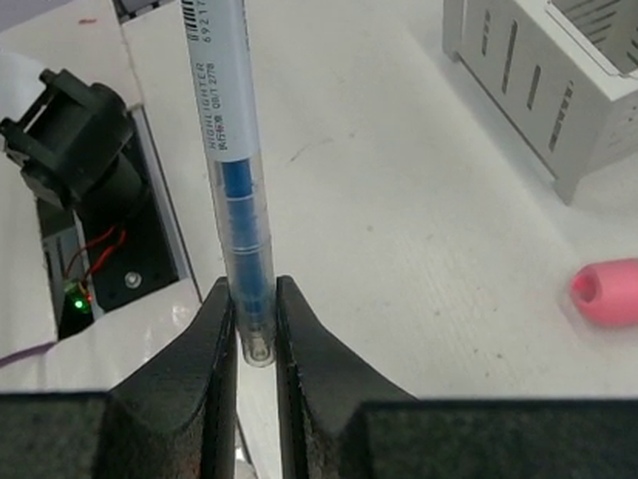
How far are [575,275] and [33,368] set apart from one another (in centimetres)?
41.8

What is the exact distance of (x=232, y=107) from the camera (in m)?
0.099

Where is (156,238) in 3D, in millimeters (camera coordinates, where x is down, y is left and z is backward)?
(-1, 139, -509)

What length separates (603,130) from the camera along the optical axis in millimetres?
392

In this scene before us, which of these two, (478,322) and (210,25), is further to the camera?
(478,322)

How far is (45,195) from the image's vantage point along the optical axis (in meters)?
0.437

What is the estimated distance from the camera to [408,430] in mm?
34

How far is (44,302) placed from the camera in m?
0.508

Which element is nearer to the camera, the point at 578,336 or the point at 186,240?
the point at 578,336

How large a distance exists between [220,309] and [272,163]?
0.430 meters

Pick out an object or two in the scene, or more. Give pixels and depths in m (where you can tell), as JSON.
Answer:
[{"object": "white box", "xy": [526, 87], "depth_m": 0.448}, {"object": "clear blue pen", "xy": [229, 129]}]

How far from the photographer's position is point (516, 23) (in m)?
0.417

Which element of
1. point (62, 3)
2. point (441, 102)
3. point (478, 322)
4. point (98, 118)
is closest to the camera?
point (98, 118)

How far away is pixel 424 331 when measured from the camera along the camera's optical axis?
17.79 inches

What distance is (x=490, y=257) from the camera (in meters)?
0.469

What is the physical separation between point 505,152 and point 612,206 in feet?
0.288

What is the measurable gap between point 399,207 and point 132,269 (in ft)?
0.743

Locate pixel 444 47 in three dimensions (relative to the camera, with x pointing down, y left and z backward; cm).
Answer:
(-17.5, -11.3, -55.2)
